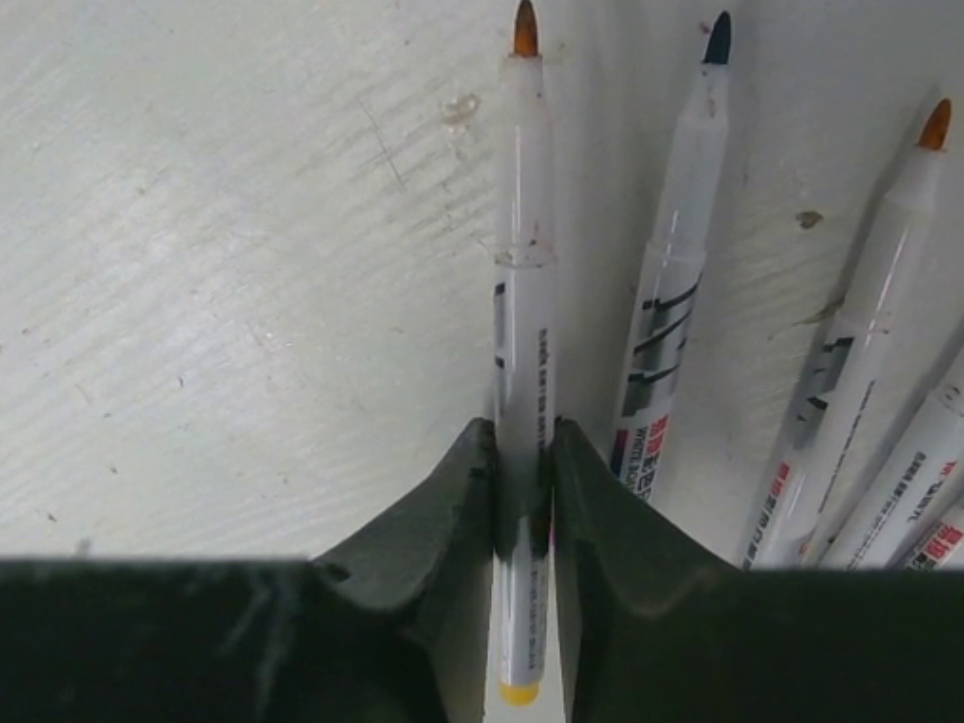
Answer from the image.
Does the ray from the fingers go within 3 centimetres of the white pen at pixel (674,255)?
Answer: No
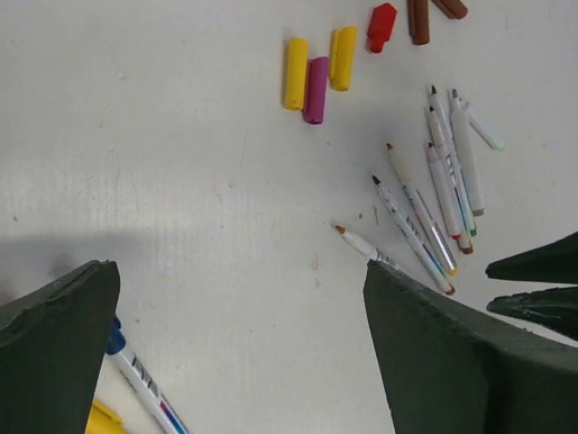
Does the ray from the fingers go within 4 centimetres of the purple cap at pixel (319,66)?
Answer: No
